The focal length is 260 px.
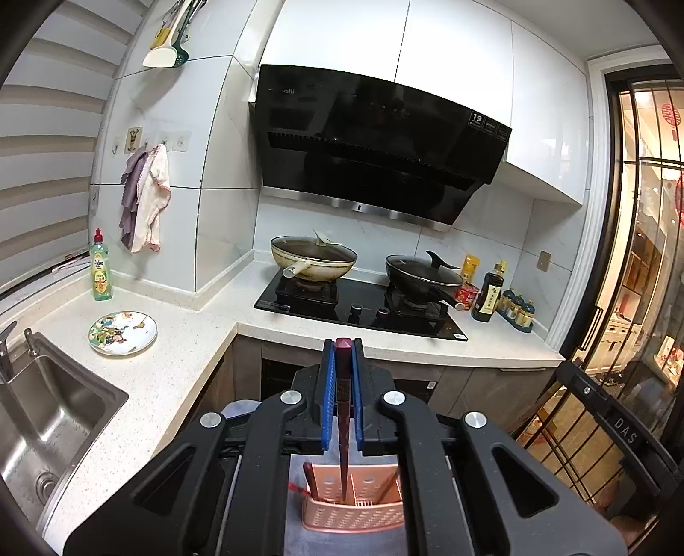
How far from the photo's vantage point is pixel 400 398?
0.076 metres

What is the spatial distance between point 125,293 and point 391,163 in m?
1.076

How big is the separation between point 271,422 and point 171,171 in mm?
762

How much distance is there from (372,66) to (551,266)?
3.876 feet

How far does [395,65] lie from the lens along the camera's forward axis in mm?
646

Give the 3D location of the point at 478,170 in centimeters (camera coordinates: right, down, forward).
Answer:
(49.1, -38.9, 80.5)

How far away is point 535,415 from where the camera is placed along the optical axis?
933 millimetres

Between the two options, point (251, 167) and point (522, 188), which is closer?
point (251, 167)

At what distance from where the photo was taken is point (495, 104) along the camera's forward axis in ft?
2.217

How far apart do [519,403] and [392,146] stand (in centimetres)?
119.3

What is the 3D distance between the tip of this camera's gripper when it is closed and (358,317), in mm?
766

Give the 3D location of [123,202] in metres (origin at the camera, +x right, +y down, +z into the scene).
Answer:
(-0.626, -0.215, 0.532)

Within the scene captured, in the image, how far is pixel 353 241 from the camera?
1238 mm

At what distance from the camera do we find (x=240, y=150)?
779 millimetres

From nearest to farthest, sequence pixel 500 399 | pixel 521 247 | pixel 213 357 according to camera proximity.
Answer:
1. pixel 213 357
2. pixel 500 399
3. pixel 521 247

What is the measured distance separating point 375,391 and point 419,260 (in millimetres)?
979

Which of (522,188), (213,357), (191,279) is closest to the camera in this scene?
(213,357)

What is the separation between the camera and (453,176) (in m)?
0.910

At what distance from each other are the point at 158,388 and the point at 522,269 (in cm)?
164.2

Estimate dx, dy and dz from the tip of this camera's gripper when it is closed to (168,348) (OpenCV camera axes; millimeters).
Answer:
(-414, 134, 378)

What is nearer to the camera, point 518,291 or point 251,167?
point 251,167

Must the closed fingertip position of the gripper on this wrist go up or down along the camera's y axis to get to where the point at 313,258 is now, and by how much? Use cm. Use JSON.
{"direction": "up", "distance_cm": 9.6}

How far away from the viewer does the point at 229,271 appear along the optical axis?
3.027 ft

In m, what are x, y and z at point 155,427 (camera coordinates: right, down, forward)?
(-0.320, 0.255, 0.308)

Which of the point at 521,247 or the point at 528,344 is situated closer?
the point at 528,344

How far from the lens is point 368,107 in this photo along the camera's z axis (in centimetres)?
71.3

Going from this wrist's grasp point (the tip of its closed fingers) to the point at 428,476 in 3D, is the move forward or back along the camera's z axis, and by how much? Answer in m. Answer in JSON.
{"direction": "back", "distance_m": 0.086}
